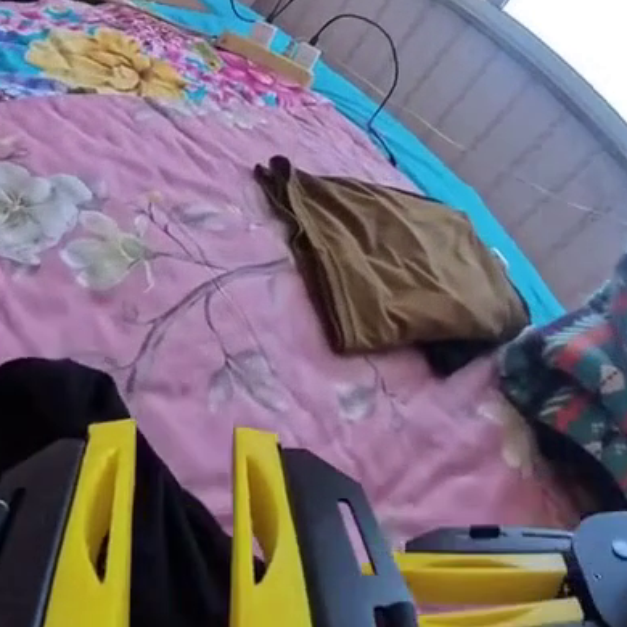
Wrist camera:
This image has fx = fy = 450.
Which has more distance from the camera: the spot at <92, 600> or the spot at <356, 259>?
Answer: the spot at <356, 259>
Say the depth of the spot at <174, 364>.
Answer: 10.3 in
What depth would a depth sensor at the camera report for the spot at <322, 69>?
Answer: 34.1 in
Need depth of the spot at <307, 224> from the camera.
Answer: 16.1 in
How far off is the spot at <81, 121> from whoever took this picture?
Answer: 14.4 in
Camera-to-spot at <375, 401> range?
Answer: 13.8 in
